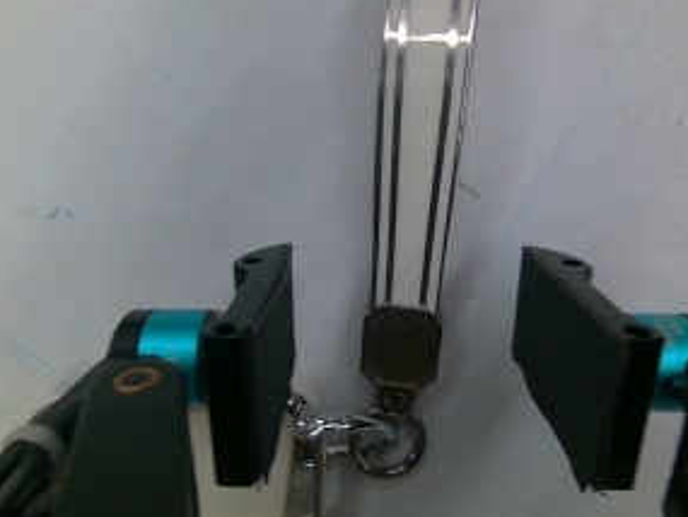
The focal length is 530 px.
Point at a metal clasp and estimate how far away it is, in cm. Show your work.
Position in the image: (399, 341)
Edge pixels: (396, 391), (404, 309)
Span in pixels = sqrt((404 - 396)^2 + (391 - 309)^2) = 82 px
True span: about 1.8 cm
Distance = focal length * true span / span in pixels = 530 * 1.8 / 82 = 11.6 cm
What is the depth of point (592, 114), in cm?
11.0
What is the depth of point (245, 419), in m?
0.073
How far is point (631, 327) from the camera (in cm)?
6.9
